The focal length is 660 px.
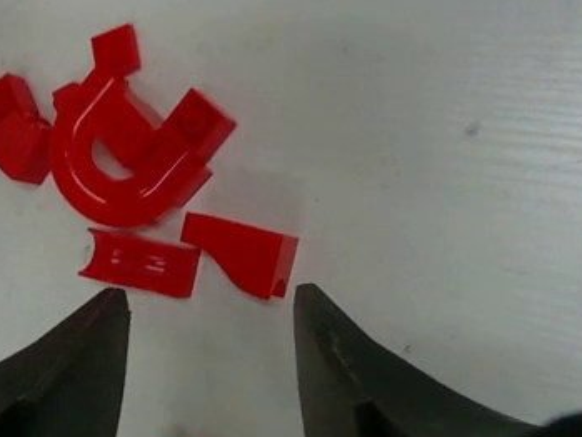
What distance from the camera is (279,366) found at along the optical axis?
0.659 ft

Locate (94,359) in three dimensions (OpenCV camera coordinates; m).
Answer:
(-0.034, 0.024, 0.110)

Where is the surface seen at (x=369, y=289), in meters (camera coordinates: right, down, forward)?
(0.022, 0.021, 0.194)

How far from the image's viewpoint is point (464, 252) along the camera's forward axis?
187 millimetres

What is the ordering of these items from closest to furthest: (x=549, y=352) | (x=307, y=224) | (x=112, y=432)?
(x=112, y=432) → (x=549, y=352) → (x=307, y=224)

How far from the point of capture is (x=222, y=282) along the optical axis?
20.8 cm

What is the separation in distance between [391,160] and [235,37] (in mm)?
65

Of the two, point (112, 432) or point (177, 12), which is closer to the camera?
point (112, 432)

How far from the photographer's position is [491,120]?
18.8 centimetres

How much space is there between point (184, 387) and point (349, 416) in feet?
0.462

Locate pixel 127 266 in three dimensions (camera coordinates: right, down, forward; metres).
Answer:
(-0.052, 0.015, 0.205)

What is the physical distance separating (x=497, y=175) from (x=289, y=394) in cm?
8.7

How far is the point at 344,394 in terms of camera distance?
0.086m

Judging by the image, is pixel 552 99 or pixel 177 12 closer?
pixel 552 99

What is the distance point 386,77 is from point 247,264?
0.068 metres

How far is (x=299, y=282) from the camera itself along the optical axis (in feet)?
0.659

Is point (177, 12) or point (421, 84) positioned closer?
point (421, 84)

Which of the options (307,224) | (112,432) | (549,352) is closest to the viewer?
(112,432)

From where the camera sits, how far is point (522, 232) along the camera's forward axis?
0.184 metres

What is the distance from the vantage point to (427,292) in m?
0.190

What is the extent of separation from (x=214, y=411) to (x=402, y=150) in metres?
0.098

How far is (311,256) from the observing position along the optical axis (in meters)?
0.200

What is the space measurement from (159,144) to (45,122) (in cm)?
5.3
